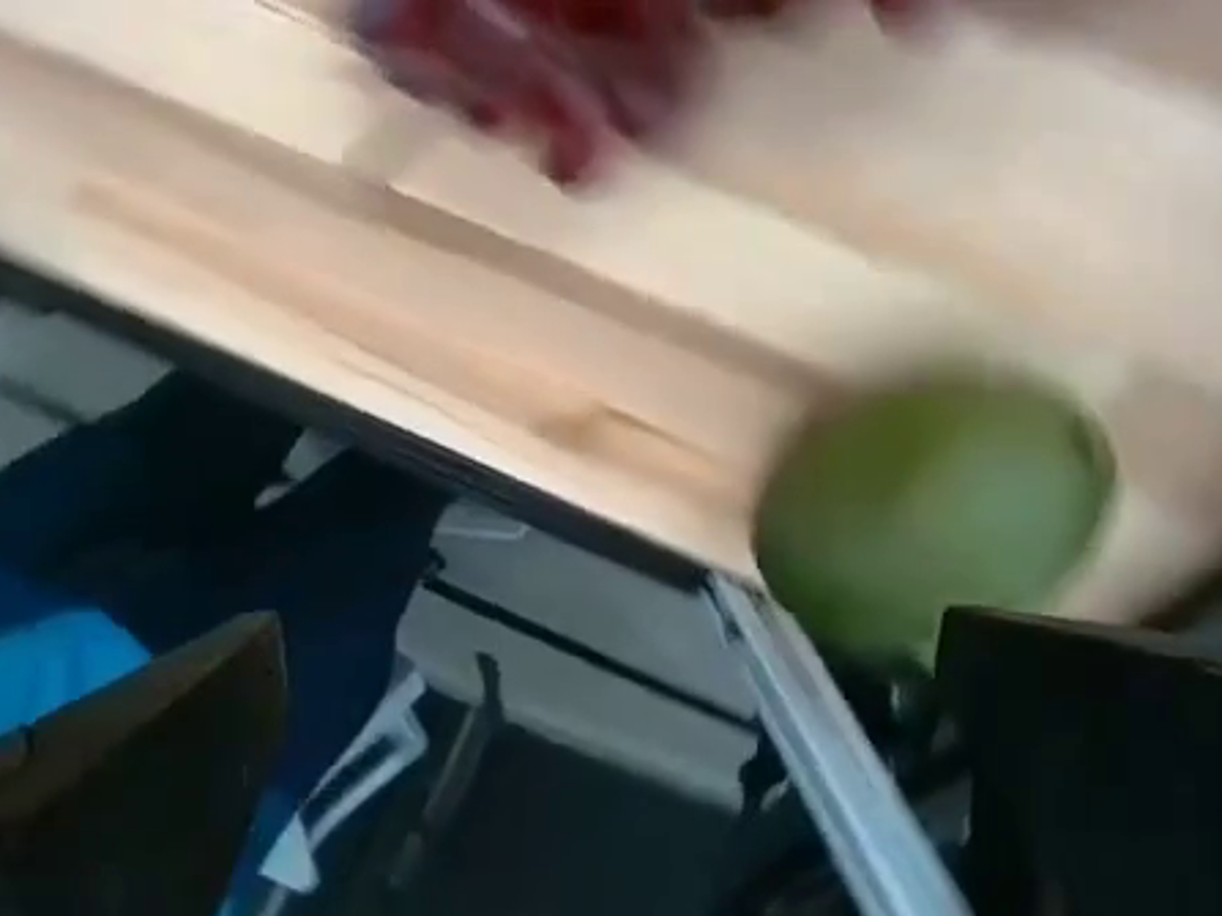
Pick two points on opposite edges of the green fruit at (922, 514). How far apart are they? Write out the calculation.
True size ≈ 8.1 cm
Edges: (777, 598), (1095, 416)
Size in the image = √((1095 − 777)² + (598 − 416)²) = 366 px
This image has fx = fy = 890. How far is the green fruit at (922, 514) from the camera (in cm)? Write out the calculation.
Depth = focal length × true size / size in the image = 890 × 8.1 / 366 = 19.7 cm
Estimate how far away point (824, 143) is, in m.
0.190
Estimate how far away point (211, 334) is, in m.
0.319
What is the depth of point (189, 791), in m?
0.081
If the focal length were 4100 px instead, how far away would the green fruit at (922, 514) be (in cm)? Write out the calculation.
Depth = focal length × true size / size in the image = 4100 × 8.1 / 366 = 90.7 cm
